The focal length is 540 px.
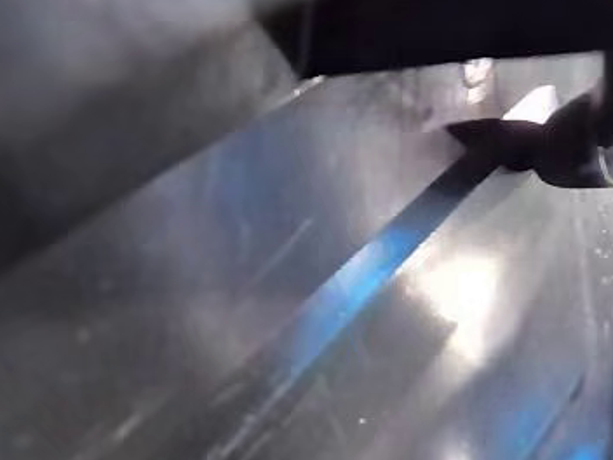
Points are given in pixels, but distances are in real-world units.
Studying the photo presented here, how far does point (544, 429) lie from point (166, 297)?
98 millimetres

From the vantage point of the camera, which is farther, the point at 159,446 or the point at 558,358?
the point at 558,358

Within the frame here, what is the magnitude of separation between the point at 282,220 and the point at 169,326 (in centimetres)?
2.1

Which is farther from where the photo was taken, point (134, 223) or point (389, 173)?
point (389, 173)

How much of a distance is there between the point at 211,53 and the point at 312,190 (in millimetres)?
23

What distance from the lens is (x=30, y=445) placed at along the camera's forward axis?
0.061 m

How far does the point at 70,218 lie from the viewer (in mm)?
61

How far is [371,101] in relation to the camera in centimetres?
8.3

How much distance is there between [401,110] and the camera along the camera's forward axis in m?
0.088

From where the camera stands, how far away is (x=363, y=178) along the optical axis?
0.085m

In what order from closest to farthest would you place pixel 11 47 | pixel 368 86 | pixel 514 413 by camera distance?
1. pixel 11 47
2. pixel 368 86
3. pixel 514 413

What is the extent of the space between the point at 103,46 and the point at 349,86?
35 millimetres

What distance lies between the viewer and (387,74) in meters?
0.084

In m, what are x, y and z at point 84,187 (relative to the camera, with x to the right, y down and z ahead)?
(-0.025, -0.005, 0.061)

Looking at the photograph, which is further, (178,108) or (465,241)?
(465,241)

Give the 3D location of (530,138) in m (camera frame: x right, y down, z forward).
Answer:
(0.042, -0.017, 0.103)

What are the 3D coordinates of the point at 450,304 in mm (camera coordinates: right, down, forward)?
(26, 14, 99)

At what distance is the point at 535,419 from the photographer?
12.0 cm

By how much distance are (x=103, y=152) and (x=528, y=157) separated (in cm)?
7.6

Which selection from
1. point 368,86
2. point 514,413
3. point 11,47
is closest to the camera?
point 11,47

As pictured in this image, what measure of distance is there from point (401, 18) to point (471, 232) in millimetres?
49

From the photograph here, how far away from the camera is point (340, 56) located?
0.073m

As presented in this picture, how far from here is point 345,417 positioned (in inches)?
3.35
